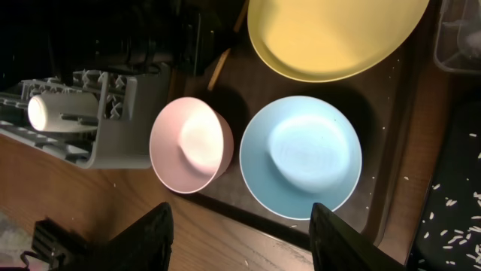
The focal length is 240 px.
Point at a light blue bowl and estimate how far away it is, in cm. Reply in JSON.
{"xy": [301, 154], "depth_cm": 27.6}
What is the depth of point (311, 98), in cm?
23.5
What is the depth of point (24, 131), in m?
0.460
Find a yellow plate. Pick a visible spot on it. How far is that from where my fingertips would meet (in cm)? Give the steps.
Where the fingertips would meet: at (237, 224), depth ≈ 9.5 cm
Yellow plate: at (321, 40), depth ≈ 27.4 cm
Forward = object depth - fingertip depth = 27.4 - 9.5 = 17.9 cm
Right of the fingertips ≈ 9.4 cm
Down from the fingertips ≈ -14.1 cm
Distance = sqrt(forward^2 + right^2 + down^2) = sqrt(17.9^2 + 9.4^2 + (-14.1)^2) = 24.6 cm
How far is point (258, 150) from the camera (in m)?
0.281
